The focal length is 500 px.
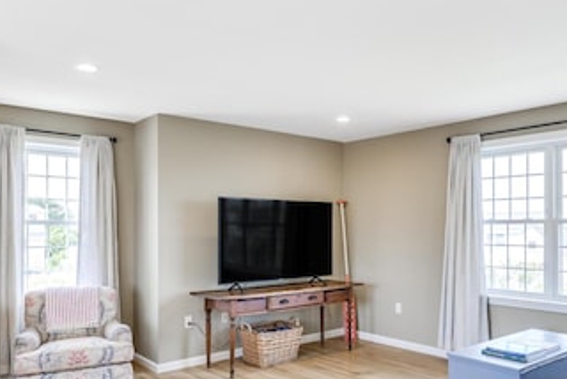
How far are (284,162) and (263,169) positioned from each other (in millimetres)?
313

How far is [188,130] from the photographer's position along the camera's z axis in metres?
4.94

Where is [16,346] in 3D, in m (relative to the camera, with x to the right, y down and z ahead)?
(-1.96, 1.18, 3.74)

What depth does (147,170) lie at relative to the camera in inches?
192

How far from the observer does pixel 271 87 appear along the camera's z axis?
3903 millimetres

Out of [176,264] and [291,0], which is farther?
[176,264]

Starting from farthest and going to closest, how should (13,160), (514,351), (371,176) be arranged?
(371,176) → (13,160) → (514,351)

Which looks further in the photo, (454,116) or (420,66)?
(454,116)

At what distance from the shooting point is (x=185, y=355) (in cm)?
476

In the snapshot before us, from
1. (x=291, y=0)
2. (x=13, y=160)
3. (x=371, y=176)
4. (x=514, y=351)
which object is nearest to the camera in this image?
(x=291, y=0)

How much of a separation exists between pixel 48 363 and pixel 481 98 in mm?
3919

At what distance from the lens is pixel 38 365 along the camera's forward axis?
11.6 feet

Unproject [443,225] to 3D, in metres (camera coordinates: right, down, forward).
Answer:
(1.69, 0.39, 5.05)

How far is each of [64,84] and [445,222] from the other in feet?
12.0

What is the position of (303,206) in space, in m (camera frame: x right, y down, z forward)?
(0.24, 0.20, 5.43)

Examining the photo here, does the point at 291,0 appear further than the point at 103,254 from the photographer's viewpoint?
No

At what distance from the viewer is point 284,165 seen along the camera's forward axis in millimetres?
5640

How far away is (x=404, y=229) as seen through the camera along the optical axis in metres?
5.45

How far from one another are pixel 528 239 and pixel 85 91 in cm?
405

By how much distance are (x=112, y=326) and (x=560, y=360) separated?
3354 millimetres

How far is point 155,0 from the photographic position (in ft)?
8.19

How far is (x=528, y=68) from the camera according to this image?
3342 millimetres

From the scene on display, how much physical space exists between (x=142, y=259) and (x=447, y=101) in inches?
126
